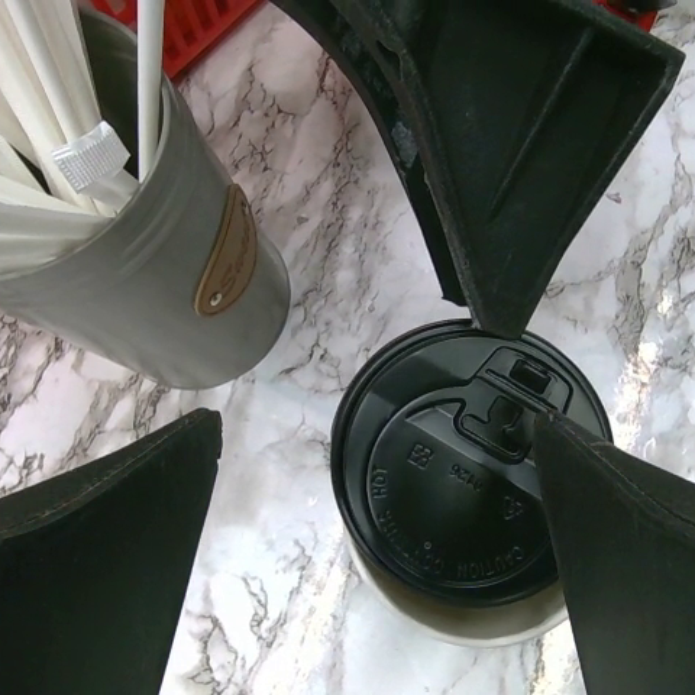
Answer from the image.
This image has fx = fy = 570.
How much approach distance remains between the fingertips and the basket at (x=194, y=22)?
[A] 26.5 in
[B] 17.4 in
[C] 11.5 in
C
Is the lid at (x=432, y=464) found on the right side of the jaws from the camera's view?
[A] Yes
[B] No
A
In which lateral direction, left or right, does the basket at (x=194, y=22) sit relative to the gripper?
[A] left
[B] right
A
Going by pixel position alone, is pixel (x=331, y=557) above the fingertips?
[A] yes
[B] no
B
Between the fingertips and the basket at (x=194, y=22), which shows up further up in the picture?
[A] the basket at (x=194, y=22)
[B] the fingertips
A
